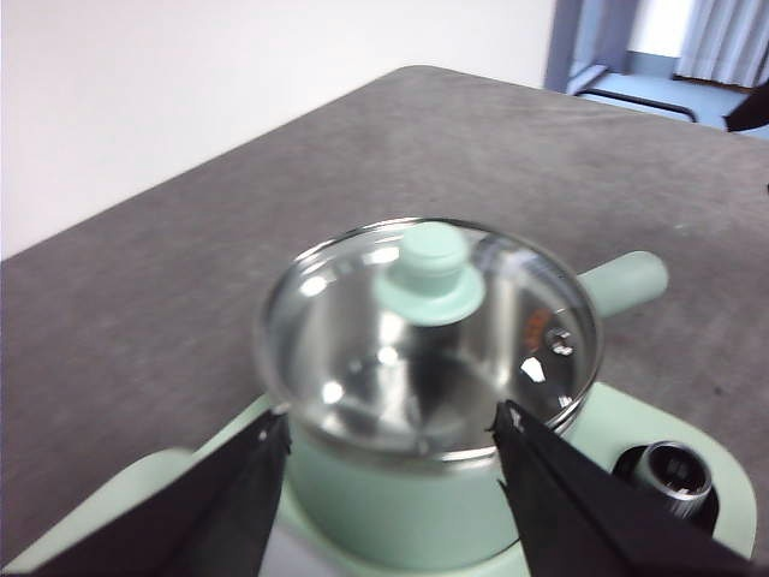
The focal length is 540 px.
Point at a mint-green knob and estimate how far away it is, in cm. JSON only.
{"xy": [430, 287], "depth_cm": 23.5}
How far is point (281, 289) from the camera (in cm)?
27.5
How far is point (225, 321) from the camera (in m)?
0.469
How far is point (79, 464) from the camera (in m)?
0.365
